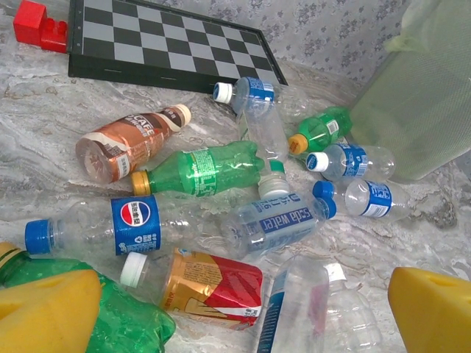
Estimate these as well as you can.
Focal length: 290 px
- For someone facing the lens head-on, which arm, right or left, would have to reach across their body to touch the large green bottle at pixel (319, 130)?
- right
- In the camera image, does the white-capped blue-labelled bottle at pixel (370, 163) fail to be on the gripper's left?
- yes
